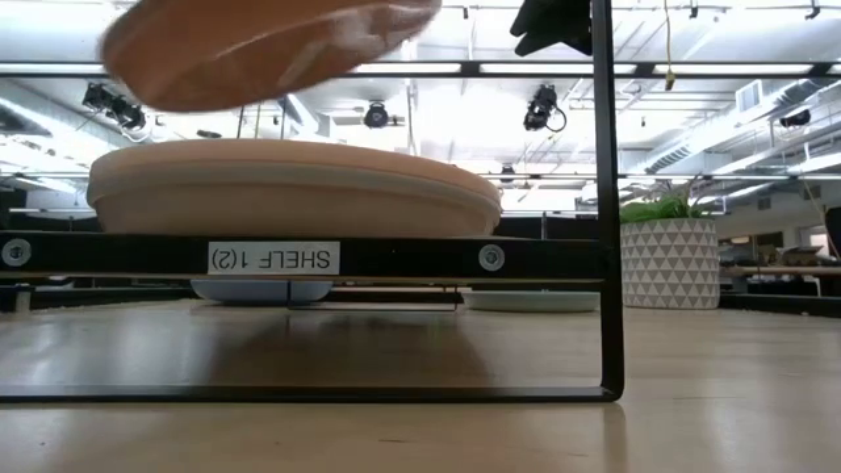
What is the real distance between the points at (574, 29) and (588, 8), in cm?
3.5
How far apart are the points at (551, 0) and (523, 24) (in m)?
0.030
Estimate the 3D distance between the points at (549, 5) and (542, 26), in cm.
4.7
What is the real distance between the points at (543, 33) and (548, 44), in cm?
1.2
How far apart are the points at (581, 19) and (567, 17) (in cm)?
1.5
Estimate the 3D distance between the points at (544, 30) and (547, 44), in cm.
1.4
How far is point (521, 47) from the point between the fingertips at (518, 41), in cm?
1.4
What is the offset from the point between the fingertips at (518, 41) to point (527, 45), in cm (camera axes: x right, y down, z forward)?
1.2, -0.1, 1.1
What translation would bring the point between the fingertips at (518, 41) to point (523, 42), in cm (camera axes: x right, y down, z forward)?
0.9, -0.5, 1.4
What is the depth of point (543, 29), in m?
0.442
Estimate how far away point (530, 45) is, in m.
0.440
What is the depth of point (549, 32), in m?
0.439
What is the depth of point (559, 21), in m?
0.441
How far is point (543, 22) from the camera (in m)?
0.446
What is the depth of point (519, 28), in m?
0.412
